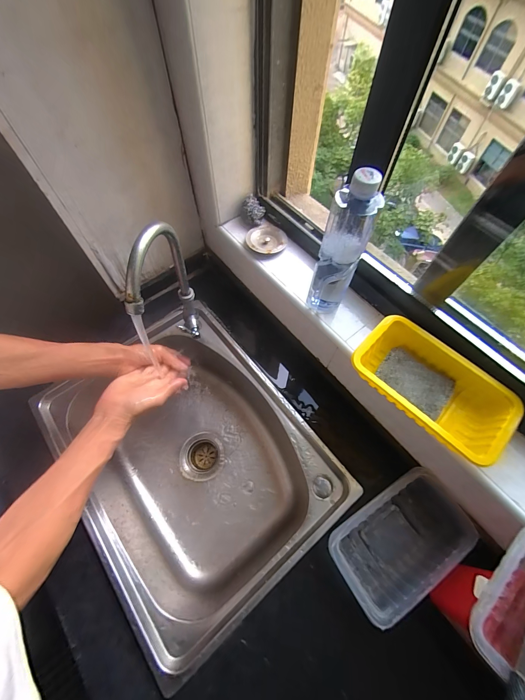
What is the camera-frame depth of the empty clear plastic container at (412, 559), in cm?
46.8
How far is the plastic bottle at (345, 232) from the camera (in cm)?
42.8
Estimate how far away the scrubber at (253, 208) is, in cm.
60.1
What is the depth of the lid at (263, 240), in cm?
58.7
